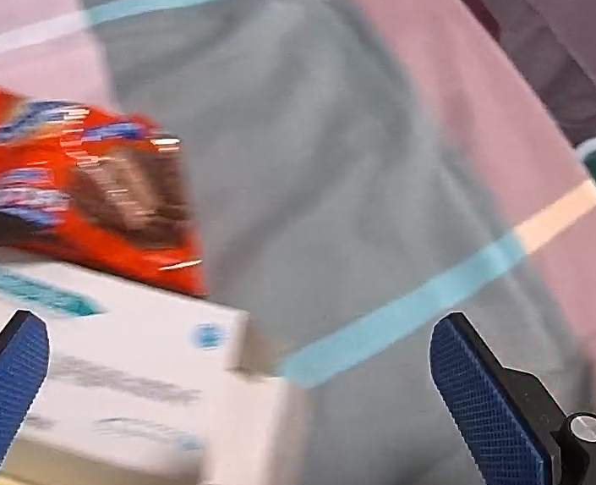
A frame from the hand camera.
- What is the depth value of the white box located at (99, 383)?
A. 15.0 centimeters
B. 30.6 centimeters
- A.
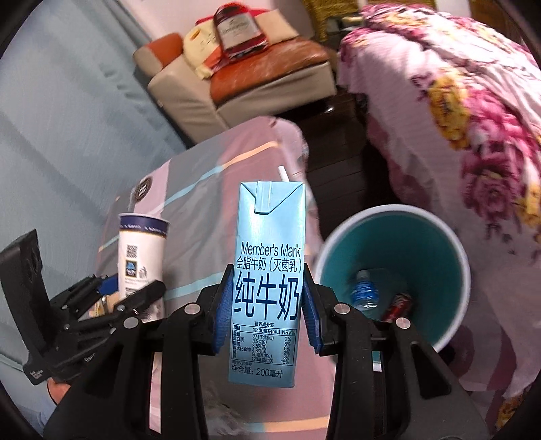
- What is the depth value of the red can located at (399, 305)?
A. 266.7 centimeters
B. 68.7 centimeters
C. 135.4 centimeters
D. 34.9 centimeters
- D.
